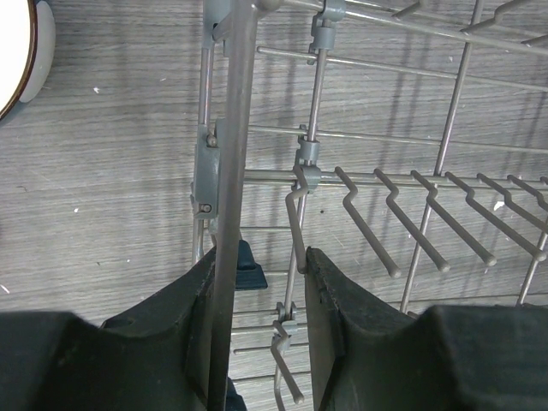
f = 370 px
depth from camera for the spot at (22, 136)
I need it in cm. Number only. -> 20.1
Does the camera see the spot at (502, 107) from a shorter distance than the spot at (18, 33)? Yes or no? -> no
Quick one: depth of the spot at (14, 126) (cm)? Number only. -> 19.9
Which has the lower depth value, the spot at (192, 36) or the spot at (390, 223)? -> spot at (192, 36)
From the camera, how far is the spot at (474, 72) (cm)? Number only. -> 25.6
